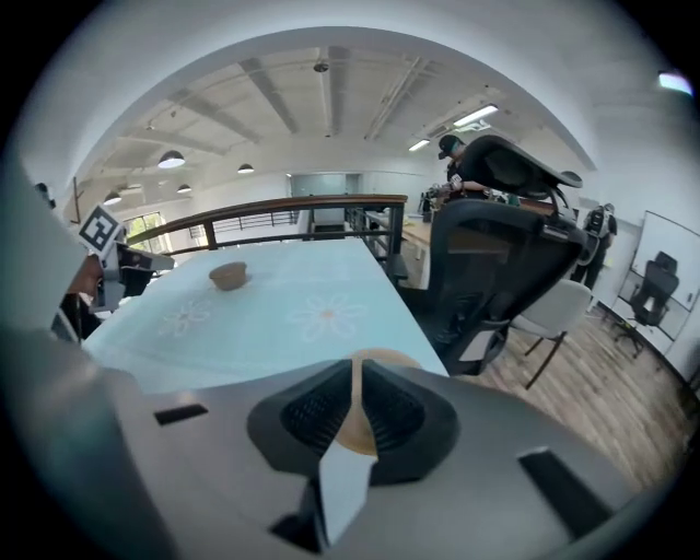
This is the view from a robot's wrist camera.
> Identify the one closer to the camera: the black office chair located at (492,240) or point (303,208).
black office chair located at (492,240)
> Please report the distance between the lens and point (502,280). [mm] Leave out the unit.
387
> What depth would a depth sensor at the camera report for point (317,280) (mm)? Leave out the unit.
467
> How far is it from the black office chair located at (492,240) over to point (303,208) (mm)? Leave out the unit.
922
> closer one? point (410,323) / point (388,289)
point (410,323)
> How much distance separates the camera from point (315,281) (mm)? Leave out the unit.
460
